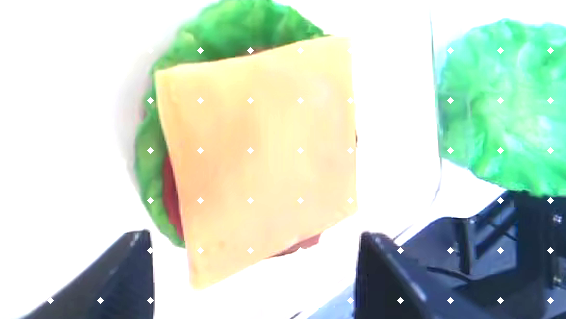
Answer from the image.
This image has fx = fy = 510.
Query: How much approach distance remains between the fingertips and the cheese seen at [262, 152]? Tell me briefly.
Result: Approx. 3.2 inches.
